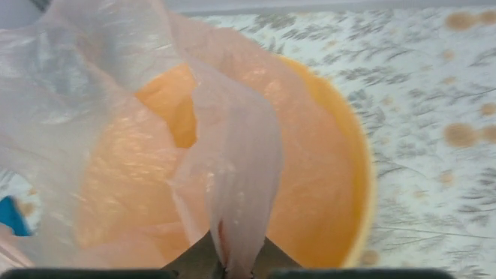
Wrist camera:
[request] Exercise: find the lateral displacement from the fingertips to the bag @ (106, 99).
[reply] I'd say 0.104 meters to the left.
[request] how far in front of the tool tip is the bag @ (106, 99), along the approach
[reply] Roughly 0.130 meters.
